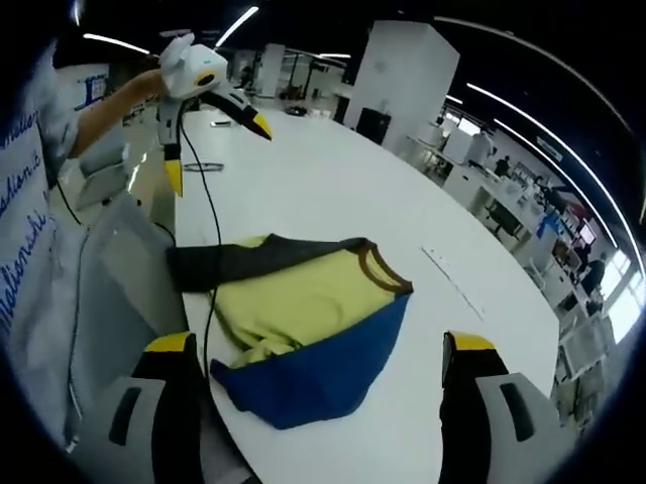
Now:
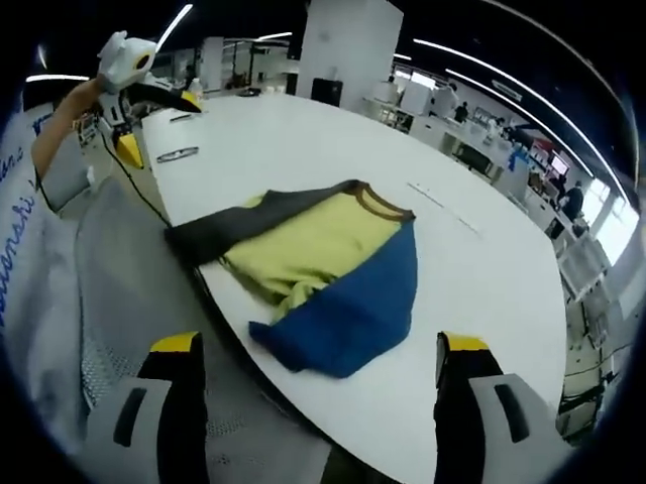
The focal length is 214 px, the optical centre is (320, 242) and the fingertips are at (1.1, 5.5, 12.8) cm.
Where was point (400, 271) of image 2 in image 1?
[371, 348]
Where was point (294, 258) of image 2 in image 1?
[270, 313]
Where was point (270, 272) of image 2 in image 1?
[242, 323]
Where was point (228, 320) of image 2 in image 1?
[197, 350]
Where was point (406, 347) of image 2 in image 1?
[350, 419]
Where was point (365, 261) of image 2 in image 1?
[341, 331]
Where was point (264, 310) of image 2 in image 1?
[230, 351]
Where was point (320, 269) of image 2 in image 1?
[288, 332]
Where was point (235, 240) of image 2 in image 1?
[225, 279]
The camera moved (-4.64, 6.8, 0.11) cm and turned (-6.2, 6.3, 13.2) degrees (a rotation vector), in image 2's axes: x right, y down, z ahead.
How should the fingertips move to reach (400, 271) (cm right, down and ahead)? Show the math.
Match in image 1: (371, 348)
Lens distortion: too large to triangulate
Depth by eye ≈ 30.6 cm
Right of the camera ≈ 12.1 cm
Down from the camera ≈ 4.5 cm
From the fingertips = (right, down, depth) - fingertips = (12.1, 4.5, 30.6) - (1.1, 5.5, 12.8) = (11.0, -1.0, 17.8) cm
Between the fingers? no
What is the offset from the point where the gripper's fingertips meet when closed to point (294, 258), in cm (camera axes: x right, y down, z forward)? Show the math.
Match in image 1: (270, 313)
Lens distortion: too large to triangulate
Depth by eye ≈ 30.8 cm
Right of the camera = (x - centre x) · depth / focal length = (294 - 320) · 30.8 / 214 = -3.7 cm
Down from the camera = (y - centre y) · depth / focal length = (258 - 242) · 30.8 / 214 = 2.3 cm
From the fingertips = (right, down, depth) - fingertips = (-3.7, 2.3, 30.8) - (1.1, 5.5, 12.8) = (-4.8, -3.2, 18.0) cm
Between the fingers? no
